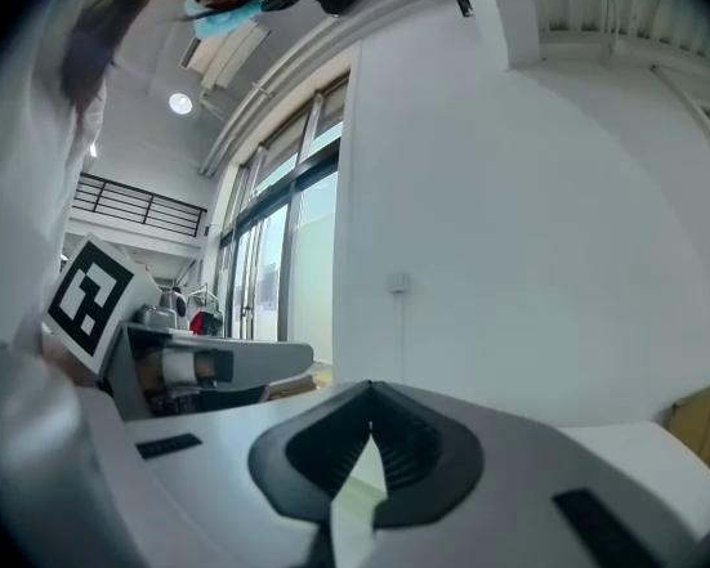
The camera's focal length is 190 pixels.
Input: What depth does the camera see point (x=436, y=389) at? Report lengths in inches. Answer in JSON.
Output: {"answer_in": 24.9}
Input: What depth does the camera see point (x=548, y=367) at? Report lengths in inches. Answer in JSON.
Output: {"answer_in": 16.0}
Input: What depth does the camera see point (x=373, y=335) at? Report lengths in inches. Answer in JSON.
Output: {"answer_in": 33.2}
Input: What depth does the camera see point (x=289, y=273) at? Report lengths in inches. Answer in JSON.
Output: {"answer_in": 74.6}
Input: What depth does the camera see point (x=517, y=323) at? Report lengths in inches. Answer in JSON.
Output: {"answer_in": 19.6}
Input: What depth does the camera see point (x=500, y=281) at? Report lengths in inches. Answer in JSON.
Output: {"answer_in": 21.7}
